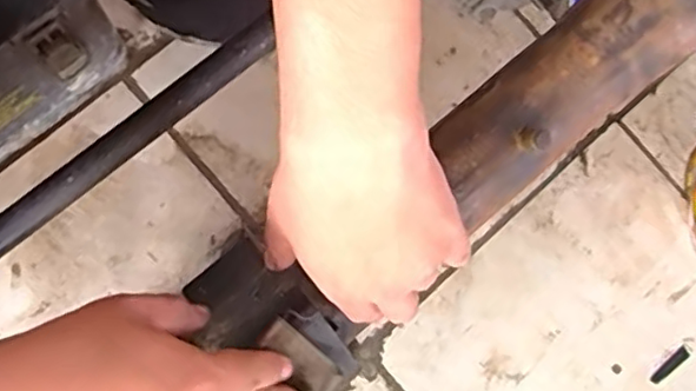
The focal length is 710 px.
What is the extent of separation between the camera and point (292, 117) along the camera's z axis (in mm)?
303

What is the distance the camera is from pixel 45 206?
1.430 ft

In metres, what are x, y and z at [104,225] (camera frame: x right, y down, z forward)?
(-0.260, 0.032, 0.754)

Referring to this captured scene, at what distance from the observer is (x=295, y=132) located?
0.305 meters

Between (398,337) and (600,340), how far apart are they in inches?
8.70

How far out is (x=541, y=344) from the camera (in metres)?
0.776

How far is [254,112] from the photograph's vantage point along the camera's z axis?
2.588 feet

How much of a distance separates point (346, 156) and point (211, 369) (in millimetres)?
119

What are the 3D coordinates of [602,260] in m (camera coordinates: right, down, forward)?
(0.284, 0.073, 0.793)

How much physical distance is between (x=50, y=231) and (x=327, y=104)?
553 mm

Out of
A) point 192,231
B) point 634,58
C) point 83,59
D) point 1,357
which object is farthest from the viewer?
point 192,231

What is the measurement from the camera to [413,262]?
1.185 ft

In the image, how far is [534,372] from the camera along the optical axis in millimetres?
772

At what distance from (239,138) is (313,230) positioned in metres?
0.462

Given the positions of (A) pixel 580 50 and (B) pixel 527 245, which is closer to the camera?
(A) pixel 580 50

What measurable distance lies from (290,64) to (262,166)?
0.493 meters

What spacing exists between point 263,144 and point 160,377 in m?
0.493

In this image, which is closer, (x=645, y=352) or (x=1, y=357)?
(x=1, y=357)

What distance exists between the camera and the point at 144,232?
2.483 ft

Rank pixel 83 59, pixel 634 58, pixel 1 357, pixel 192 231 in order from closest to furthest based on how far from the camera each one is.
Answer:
pixel 1 357, pixel 634 58, pixel 83 59, pixel 192 231

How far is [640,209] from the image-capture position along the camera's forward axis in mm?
806

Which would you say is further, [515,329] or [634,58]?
[515,329]

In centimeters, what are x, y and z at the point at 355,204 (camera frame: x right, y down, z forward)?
(0.3, 0.4, 32.2)
